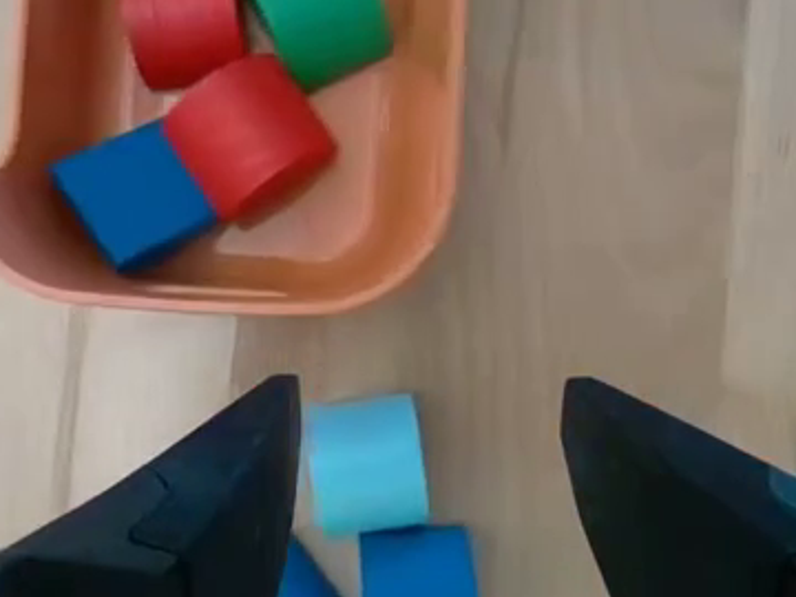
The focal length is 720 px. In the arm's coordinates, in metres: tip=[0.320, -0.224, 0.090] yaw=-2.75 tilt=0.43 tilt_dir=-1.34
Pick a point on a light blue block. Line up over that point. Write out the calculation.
Light blue block: pixel (361, 432)
Spot straight below the gripper: (375, 385)
Error right in the image ~ -0.005 m
Error up in the image ~ -0.011 m
Image right, in the arm's axes = (cos(yaw), sin(yaw)) = (cos(-2.75), sin(-2.75)) = (-0.924, -0.382)
Image up, in the arm's axes = (-sin(yaw), cos(yaw)) = (0.382, -0.924)
Move = error right * image right + error up * image up = -0.005 * (-0.924, -0.382) + (-0.011) * (0.382, -0.924) = (0.000, 0.012) m
Target = tip + move = (0.320, -0.224) + (0.000, 0.012) = (0.320, -0.212) m
Length of the move = sqrt(0.000**2 + 0.012**2) = 0.012 m
Lined up to begin with (within 0.02 m)? 0.012 < 0.02, so yes
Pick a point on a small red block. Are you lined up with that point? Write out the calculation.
Small red block: pixel (248, 133)
Spot straight below the gripper: (375, 385)
Error right in the image ~ -0.033 m
Error up in the image ~ 0.064 m
Image right, in the arm's axes = (cos(yaw), sin(yaw)) = (cos(-2.75), sin(-2.75)) = (-0.924, -0.382)
Image up, in the arm's axes = (-sin(yaw), cos(yaw)) = (0.382, -0.924)
Move = error right * image right + error up * image up = -0.033 * (-0.924, -0.382) + 0.064 * (0.382, -0.924) = (0.055, -0.047) m
Target = tip + move = (0.320, -0.224) + (0.055, -0.047) = (0.375, -0.271) m
Length of the move = sqrt(0.055**2 + (-0.047)**2) = 0.072 m
Lined up (within 0.02 m)? 0.072 >= 0.02, so no
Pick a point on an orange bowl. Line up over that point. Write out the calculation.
Orange bowl: pixel (317, 257)
Spot straight below the gripper: (375, 385)
Error right in the image ~ -0.016 m
Error up in the image ~ 0.036 m
Image right, in the arm's axes = (cos(yaw), sin(yaw)) = (cos(-2.75), sin(-2.75)) = (-0.924, -0.382)
Image up, in the arm's axes = (-sin(yaw), cos(yaw)) = (0.382, -0.924)
Move = error right * image right + error up * image up = -0.016 * (-0.924, -0.382) + 0.036 * (0.382, -0.924) = (0.029, -0.027) m
Target = tip + move = (0.320, -0.224) + (0.029, -0.027) = (0.349, -0.251) m
Length of the move = sqrt(0.029**2 + (-0.027)**2) = 0.040 m
Lined up to begin with (within 0.02 m)? 0.040 >= 0.02, so no
